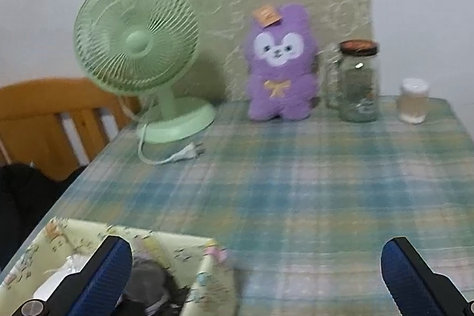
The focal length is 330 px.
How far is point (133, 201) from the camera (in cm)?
47.2
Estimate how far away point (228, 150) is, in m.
0.561
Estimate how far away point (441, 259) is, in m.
0.307
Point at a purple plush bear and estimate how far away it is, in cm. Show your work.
Position in the image: (280, 53)
Edges: (247, 63), (313, 61)
Apparent size = sqrt((313 - 247)^2 + (63 - 61)^2) = 66 px
Real size ≈ 12.4 cm
Distance from the camera = focal length * real size / apparent size = 330 * 12.4 / 66 = 62.0 cm
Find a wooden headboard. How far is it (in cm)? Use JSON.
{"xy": [13, 124], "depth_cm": 88.8}
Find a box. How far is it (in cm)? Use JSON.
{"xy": [204, 312], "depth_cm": 21.6}
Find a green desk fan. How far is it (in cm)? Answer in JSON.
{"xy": [136, 34], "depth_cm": 46.1}
